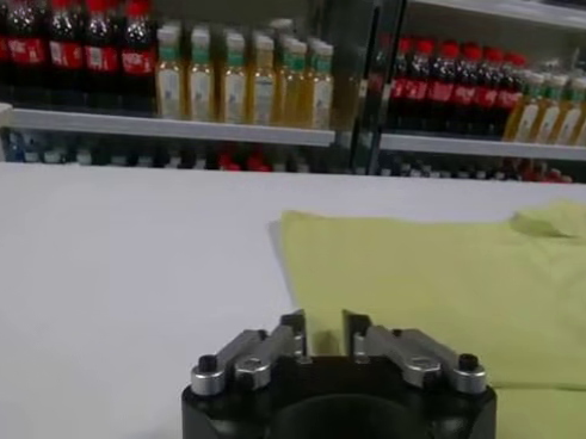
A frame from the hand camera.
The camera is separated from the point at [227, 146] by 110cm.
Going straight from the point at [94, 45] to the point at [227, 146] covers 39cm.
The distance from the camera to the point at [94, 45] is 84cm.
